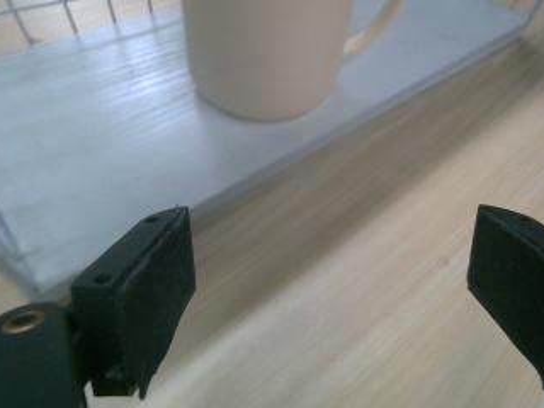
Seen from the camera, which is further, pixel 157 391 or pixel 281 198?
pixel 281 198

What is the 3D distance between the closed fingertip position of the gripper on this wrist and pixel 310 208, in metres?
0.076

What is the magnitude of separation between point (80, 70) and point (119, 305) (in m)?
0.193

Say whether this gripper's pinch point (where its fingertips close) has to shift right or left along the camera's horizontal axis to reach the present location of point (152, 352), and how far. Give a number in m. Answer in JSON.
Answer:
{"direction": "left", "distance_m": 0.041}

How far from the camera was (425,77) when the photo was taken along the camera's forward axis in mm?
238

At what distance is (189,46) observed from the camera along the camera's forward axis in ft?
0.617

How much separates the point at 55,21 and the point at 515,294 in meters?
0.309

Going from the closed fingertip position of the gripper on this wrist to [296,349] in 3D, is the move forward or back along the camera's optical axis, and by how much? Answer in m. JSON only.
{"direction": "forward", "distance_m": 0.036}

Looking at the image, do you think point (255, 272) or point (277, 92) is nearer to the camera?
point (255, 272)

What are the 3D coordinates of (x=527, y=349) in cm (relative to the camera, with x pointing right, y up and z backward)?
(5.4, -3.0, -7.3)

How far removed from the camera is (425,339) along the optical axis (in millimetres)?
154

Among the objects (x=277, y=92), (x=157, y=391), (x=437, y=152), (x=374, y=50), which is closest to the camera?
(x=157, y=391)

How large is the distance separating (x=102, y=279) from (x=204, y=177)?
0.113 metres

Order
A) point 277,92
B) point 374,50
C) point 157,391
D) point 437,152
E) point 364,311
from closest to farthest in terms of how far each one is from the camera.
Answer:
point 157,391 < point 364,311 < point 277,92 < point 437,152 < point 374,50

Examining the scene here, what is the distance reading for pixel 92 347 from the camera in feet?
0.217

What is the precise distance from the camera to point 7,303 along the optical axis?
0.153 meters

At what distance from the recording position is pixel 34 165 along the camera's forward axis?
0.174 metres

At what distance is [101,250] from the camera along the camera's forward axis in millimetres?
152

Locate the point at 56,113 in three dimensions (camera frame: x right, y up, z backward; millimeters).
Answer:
(-109, 46, -194)

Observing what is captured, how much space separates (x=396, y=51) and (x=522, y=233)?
0.694ft

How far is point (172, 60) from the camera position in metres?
0.225

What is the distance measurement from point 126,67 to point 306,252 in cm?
15.0

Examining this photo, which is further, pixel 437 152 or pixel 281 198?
pixel 437 152

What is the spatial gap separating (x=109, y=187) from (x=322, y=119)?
0.376 ft

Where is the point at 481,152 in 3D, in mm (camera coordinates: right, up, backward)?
(133, 33, -224)

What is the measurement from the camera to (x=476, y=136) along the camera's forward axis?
0.762 ft

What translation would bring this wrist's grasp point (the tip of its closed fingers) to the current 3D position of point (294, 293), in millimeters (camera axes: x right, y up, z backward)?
(-7, -32, -50)
